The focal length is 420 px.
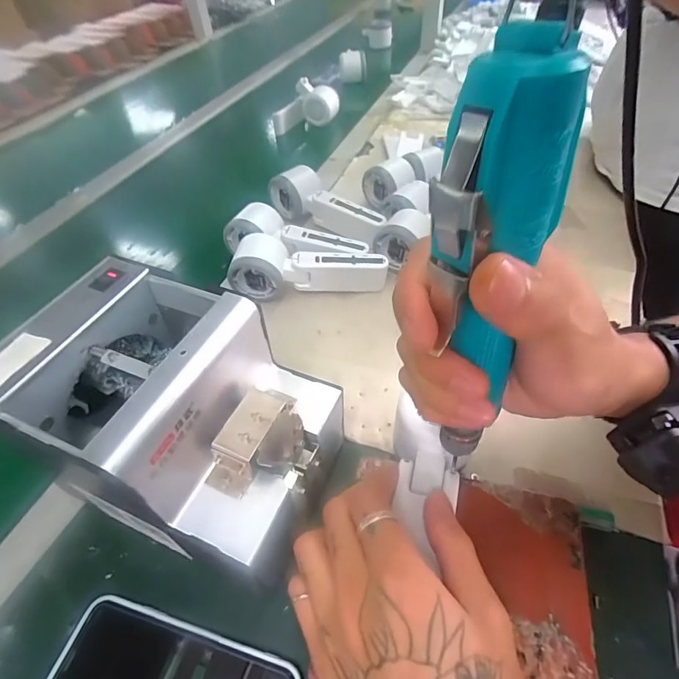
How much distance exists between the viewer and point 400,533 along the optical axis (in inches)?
8.15

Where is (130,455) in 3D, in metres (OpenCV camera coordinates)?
(-0.097, 0.054, 0.195)

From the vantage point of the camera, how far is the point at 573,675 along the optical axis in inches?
8.43

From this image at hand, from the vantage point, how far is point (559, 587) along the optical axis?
0.241 meters

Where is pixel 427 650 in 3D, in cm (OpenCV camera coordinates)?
(3.6, 12.8, 17.2)

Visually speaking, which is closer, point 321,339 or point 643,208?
point 321,339

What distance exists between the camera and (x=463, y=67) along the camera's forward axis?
798 mm

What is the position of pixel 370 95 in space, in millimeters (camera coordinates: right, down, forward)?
(71, -554, 949)

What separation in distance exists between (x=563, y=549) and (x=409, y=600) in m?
0.128

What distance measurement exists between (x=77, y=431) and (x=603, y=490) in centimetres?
37.6

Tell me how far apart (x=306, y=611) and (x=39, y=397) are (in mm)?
189

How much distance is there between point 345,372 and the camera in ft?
1.302

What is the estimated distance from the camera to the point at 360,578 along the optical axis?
198mm

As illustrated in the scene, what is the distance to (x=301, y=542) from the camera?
234mm

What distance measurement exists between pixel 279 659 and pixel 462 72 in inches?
36.32

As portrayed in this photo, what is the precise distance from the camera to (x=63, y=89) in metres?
1.042

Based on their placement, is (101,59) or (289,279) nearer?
(289,279)

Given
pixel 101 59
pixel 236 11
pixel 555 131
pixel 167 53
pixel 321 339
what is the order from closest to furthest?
pixel 555 131
pixel 321 339
pixel 101 59
pixel 167 53
pixel 236 11

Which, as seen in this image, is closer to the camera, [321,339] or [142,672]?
[142,672]

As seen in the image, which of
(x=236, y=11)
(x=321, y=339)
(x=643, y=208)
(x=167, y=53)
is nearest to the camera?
(x=321, y=339)

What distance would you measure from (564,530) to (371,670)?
0.152 m

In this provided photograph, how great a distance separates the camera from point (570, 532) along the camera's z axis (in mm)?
258

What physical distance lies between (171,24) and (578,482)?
4.931 ft
